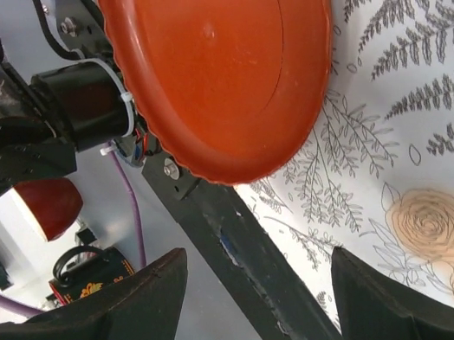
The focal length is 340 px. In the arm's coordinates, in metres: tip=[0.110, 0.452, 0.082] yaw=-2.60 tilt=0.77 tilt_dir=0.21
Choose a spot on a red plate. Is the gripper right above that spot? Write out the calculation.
Red plate: at (225, 75)
Where the gripper would land: (338, 194)
Offset right in the image ≈ -0.080 m
Offset up in the image ≈ 0.050 m
Image right, in the arm's axes = (cos(yaw), sin(yaw)) = (cos(-2.60), sin(-2.60)) = (-0.857, -0.516)
Image up, in the arm's axes = (-sin(yaw), cos(yaw)) = (0.516, -0.857)
Move = offset right · image right + offset up · image up = -0.080 · (-0.857, -0.516) + 0.050 · (0.516, -0.857) = (0.094, -0.002) m
Target = tip + move = (0.110, 0.452) + (0.094, -0.002) = (0.204, 0.450) m
Length of the move = √(0.094² + (-0.002)²) = 0.094 m
Lined up (within 0.02 m)? 0.094 ≥ 0.02, so no
